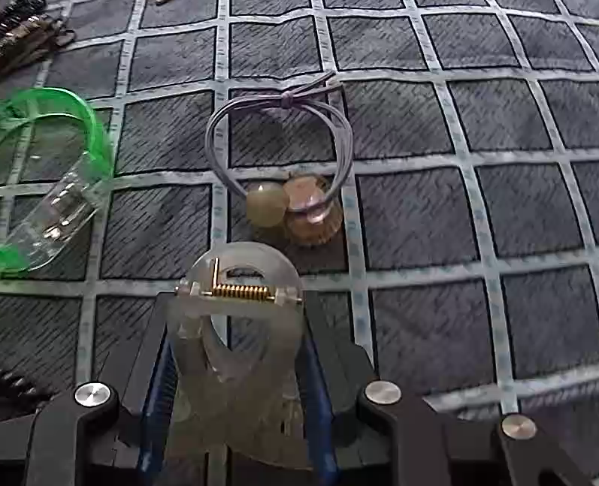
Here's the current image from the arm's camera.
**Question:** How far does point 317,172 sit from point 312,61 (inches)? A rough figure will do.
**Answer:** Roughly 2 in.

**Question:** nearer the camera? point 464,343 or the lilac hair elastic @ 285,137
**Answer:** Should be point 464,343.

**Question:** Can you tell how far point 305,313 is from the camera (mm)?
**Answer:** Roughly 107 mm from the viewpoint.

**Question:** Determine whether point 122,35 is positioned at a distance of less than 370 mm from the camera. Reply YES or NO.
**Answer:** YES.

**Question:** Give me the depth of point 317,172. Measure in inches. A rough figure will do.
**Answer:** 6 in or so.

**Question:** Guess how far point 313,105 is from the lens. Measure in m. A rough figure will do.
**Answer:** Around 0.16 m.

